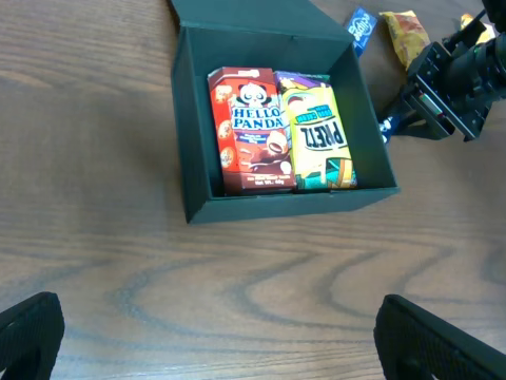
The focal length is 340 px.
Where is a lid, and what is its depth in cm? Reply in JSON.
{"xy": [292, 17], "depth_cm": 39.8}
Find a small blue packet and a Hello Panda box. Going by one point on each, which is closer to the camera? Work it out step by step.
Small blue packet: pixel (363, 22), depth ≈ 49.0 cm
Hello Panda box: pixel (252, 138), depth ≈ 34.8 cm
Depths: 34.8 < 49.0
Closer to the camera: Hello Panda box
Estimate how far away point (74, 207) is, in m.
0.327
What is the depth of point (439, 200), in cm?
44.9
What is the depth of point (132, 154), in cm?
35.9
